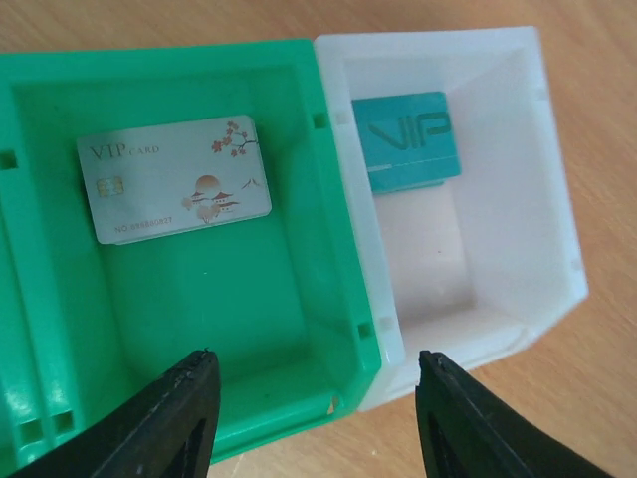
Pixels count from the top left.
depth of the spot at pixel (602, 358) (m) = 0.305
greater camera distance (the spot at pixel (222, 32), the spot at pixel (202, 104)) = spot at pixel (222, 32)
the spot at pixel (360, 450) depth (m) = 0.244
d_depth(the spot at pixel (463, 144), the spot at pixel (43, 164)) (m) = 0.101
